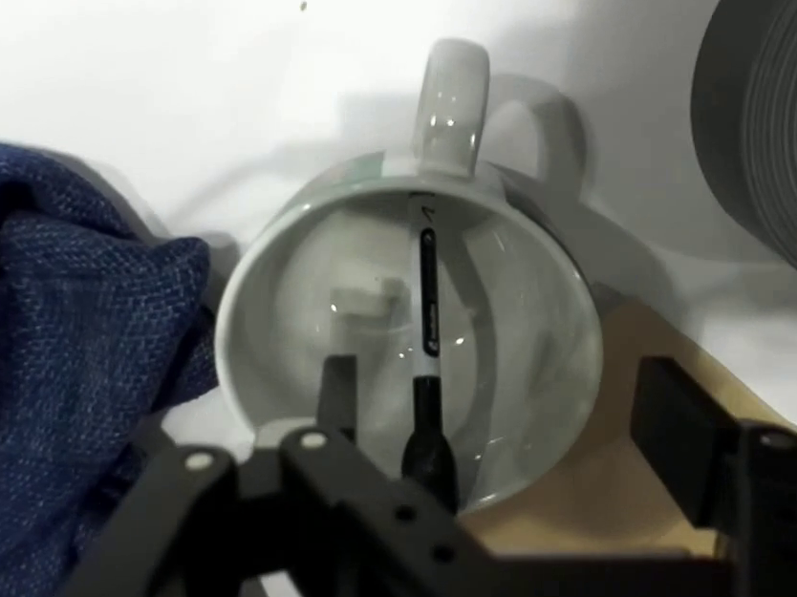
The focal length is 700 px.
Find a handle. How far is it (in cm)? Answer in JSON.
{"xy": [453, 104], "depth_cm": 20.4}
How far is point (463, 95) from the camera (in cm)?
20.5
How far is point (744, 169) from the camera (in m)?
0.23
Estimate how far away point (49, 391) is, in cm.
27.4
